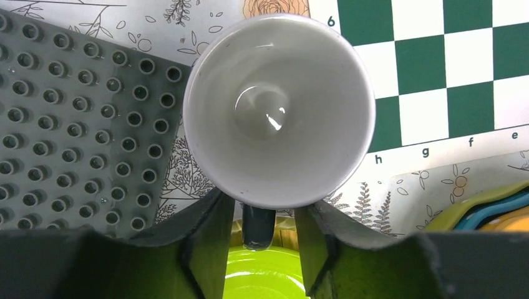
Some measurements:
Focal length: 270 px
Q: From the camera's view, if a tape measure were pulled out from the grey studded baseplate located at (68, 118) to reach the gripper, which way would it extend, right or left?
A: right
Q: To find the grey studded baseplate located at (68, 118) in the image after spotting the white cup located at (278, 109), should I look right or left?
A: left
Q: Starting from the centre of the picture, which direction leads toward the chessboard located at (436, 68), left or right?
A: right
